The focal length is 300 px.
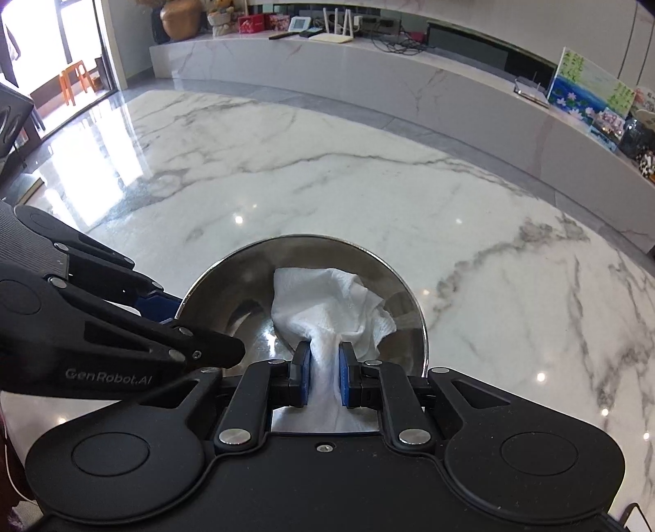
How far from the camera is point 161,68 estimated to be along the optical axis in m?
1.720

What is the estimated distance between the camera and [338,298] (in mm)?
151

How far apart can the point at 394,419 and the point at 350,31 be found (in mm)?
1648

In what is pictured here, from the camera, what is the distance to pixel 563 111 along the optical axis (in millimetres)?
879

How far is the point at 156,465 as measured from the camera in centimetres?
4.3

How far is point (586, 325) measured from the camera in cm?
22.2

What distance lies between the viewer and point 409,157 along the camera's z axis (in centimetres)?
35.9

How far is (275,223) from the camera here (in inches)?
11.29

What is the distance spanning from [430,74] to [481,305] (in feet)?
3.851

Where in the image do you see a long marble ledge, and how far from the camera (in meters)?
[409,82], 1.074 meters

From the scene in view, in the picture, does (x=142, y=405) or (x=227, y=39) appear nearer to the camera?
(x=142, y=405)

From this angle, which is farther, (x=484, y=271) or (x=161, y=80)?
(x=161, y=80)

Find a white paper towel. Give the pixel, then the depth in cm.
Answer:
[327,303], 15.1 cm

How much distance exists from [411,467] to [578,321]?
0.295m

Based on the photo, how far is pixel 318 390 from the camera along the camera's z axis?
0.409 feet

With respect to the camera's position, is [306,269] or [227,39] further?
[227,39]

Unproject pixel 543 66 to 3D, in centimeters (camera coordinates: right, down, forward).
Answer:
(98.6, -94.8, 86.8)

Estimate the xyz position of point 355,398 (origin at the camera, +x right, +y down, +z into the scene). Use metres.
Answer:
(0.010, 0.042, 0.099)

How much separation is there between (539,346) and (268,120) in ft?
1.466

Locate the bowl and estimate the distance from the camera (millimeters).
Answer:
[229,303], 162 millimeters
